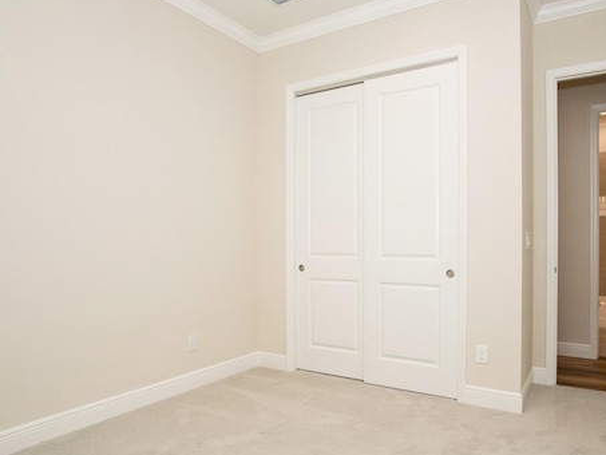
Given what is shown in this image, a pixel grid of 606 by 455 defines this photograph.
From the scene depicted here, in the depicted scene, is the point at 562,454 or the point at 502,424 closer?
the point at 562,454

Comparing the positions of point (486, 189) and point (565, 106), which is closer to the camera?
point (486, 189)

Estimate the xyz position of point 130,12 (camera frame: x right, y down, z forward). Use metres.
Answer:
(-1.10, -1.38, 2.95)

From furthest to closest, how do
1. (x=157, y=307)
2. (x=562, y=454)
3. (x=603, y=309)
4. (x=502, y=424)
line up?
(x=603, y=309) > (x=157, y=307) > (x=502, y=424) > (x=562, y=454)

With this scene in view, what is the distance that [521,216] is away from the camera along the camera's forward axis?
2646 millimetres

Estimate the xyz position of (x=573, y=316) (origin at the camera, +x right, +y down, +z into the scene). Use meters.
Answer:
(2.62, 0.86, 3.98)

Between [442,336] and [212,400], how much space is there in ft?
5.37

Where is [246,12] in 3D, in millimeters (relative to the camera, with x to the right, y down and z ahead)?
(-422, -1658, 3455)

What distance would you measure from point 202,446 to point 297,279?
165 cm

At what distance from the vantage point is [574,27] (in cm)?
309

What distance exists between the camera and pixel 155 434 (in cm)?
249

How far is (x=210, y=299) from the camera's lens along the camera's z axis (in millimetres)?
3453

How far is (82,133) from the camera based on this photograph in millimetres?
2670

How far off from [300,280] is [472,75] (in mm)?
2061

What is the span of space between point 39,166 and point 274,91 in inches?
78.5

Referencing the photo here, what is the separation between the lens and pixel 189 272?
328 centimetres

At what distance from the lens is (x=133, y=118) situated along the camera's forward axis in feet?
9.66

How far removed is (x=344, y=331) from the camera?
11.3 ft

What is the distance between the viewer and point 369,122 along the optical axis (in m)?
3.30

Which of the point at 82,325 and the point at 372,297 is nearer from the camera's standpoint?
the point at 82,325

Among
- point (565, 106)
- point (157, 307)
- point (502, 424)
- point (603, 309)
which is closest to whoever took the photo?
point (502, 424)

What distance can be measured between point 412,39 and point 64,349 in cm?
299

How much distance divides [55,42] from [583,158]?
4211 millimetres
